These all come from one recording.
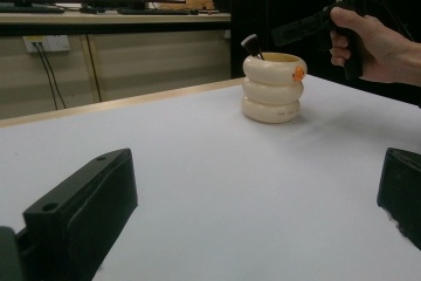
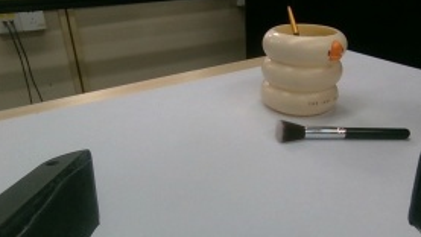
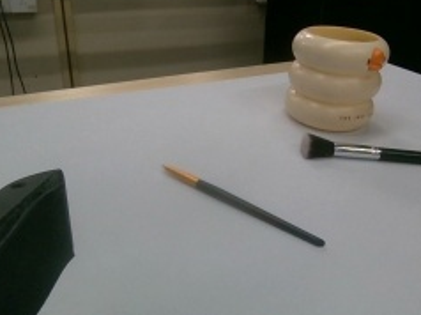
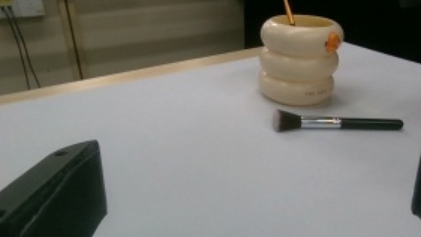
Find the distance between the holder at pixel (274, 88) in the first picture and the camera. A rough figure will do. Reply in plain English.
Its depth is about 39 cm.

